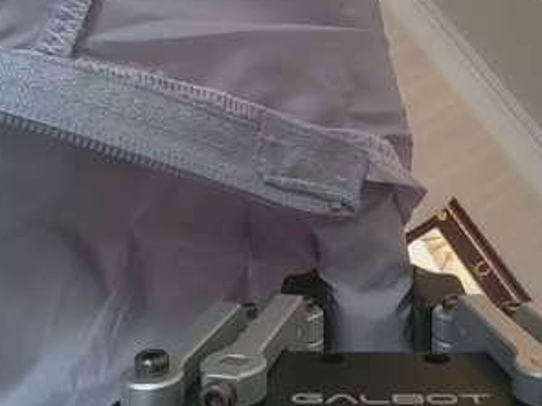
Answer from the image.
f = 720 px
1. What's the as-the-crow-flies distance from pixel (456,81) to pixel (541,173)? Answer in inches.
~27.8 in
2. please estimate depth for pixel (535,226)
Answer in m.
~3.645 m
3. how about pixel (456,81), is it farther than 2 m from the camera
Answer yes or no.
Yes
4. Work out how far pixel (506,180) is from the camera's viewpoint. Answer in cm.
~374.9 cm
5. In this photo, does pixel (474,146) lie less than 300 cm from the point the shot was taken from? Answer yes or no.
No
